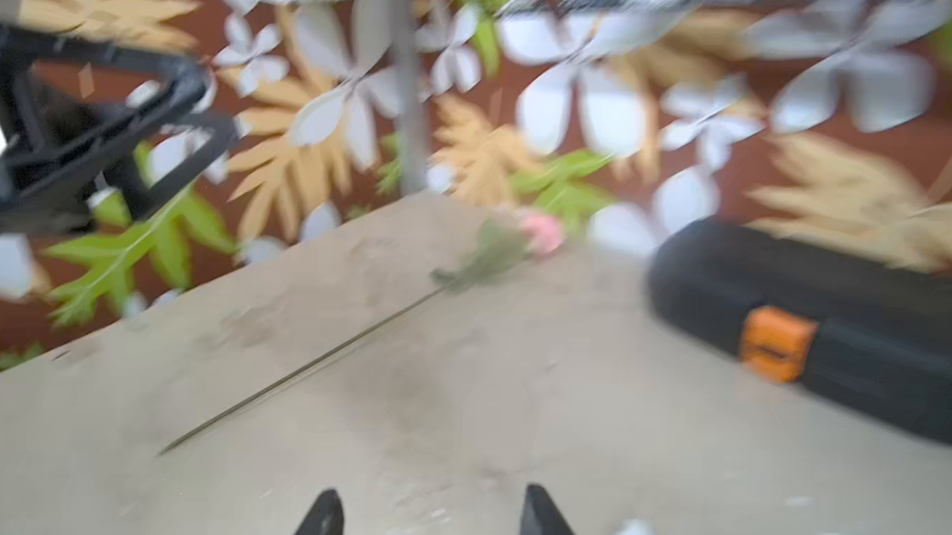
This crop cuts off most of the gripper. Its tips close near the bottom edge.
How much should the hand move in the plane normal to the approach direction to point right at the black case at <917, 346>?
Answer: right: 13.1 inches / down: 4.6 inches
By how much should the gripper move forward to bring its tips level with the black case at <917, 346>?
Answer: around 7.9 inches
